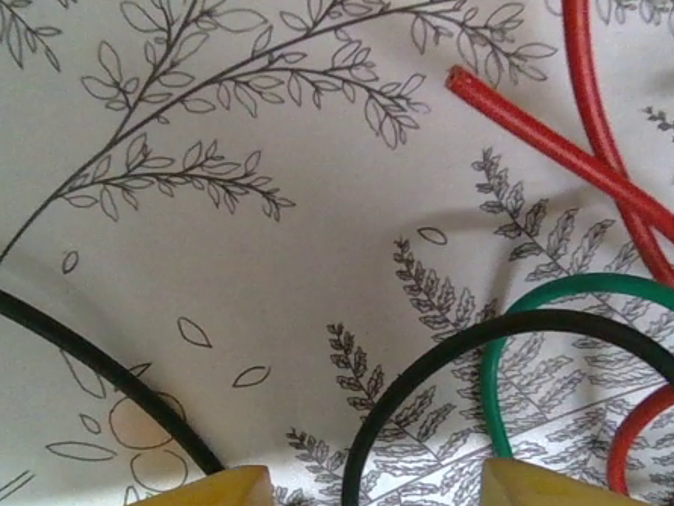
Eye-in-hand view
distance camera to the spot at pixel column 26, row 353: 10 centimeters.
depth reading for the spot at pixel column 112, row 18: 9 centimeters.
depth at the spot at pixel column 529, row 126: 9 centimeters.
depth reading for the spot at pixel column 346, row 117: 9 centimeters.
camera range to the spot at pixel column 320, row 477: 11 centimeters.
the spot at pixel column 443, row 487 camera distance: 11 centimeters.
